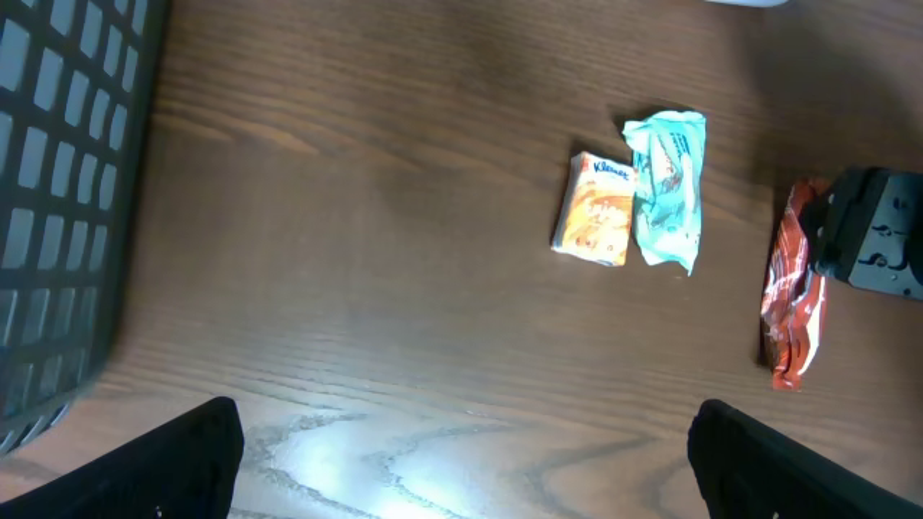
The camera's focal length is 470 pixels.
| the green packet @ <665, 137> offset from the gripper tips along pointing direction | 27.0 centimeters |
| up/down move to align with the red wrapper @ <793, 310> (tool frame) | down: 12.7 centimeters |
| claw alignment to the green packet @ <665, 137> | right: 14.5 centimeters, then up: 0.3 centimeters |
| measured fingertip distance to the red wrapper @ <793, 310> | 38.1 centimeters |
